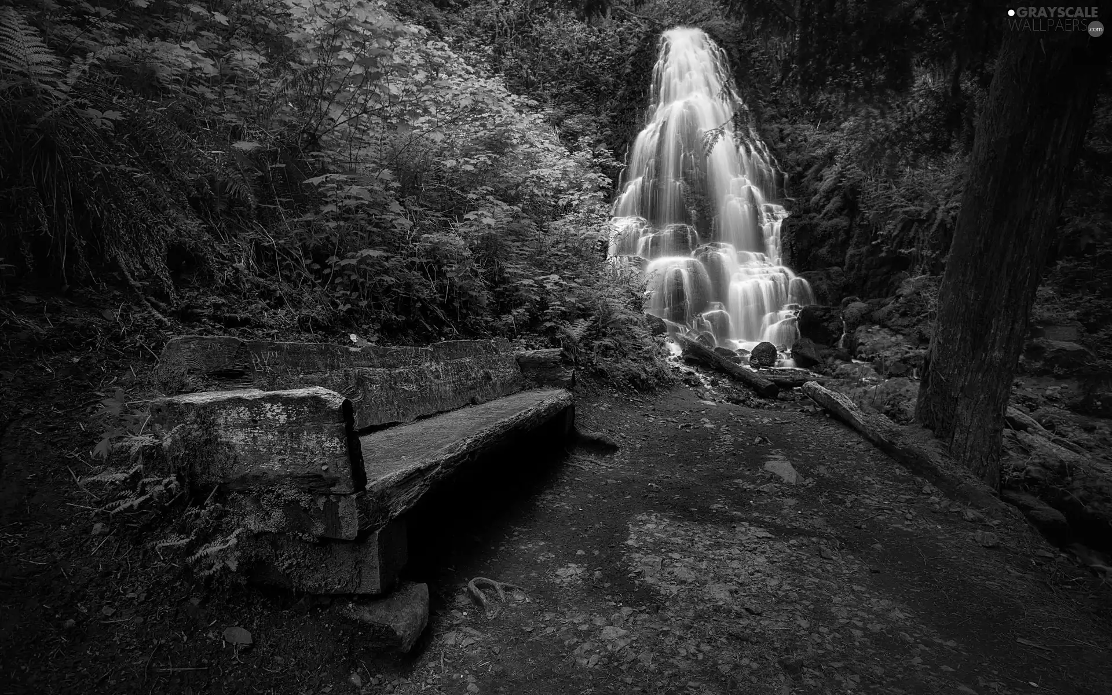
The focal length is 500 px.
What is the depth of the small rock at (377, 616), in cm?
196.9
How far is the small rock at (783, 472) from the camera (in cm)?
465.6
